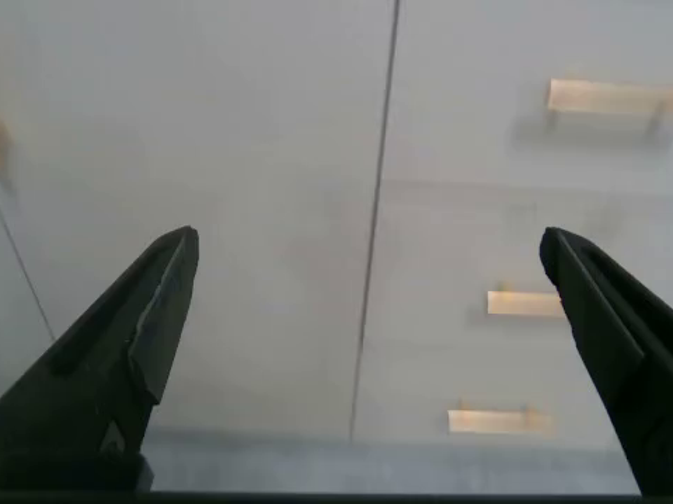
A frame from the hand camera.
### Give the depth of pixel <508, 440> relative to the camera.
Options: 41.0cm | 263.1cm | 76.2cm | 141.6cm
76.2cm

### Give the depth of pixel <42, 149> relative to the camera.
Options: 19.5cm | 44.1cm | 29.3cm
44.1cm

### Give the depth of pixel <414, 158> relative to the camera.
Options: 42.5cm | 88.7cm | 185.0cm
42.5cm

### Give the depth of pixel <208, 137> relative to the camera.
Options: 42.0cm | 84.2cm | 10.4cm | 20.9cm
42.0cm

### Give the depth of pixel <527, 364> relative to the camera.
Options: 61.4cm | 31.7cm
61.4cm

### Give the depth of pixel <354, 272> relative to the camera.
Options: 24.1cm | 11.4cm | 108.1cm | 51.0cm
51.0cm

